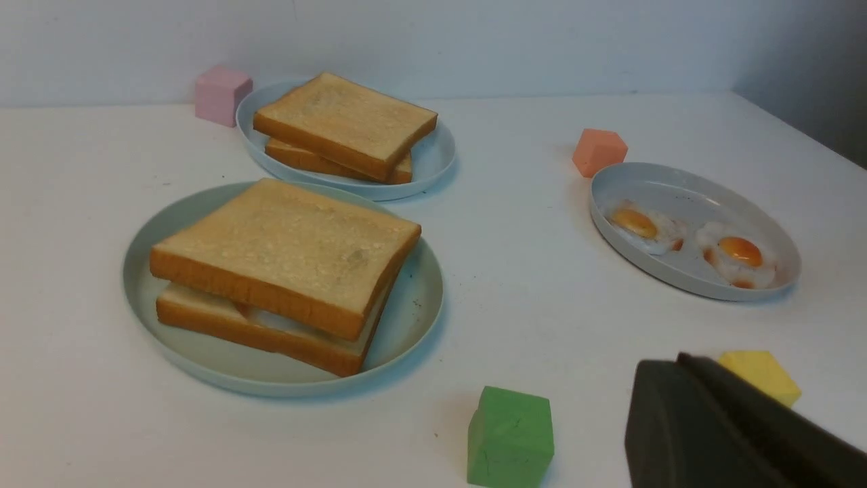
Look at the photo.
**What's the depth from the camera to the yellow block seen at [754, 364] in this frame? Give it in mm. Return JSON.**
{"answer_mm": 374}

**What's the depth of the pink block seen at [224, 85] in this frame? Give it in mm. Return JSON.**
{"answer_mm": 508}

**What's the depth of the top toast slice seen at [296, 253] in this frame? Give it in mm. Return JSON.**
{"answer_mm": 343}

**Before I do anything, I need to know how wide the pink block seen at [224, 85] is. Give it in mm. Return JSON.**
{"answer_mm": 39}

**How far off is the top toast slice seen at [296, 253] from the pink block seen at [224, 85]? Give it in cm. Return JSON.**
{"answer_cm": 23.7}

